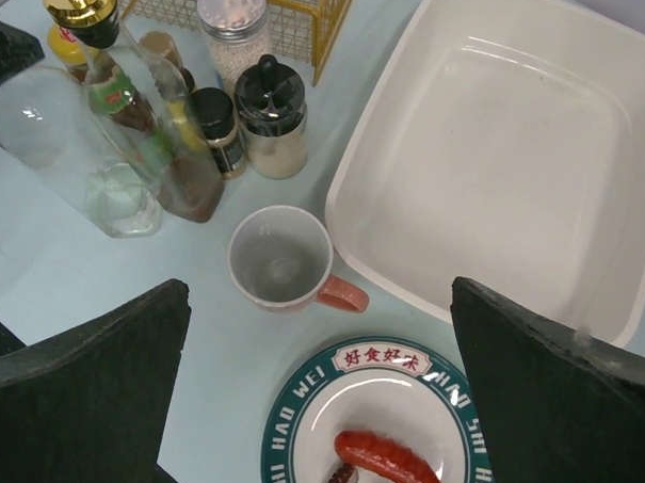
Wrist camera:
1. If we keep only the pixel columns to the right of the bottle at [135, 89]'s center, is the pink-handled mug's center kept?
Yes.
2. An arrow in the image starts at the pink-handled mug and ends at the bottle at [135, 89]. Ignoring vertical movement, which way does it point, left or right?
Left.
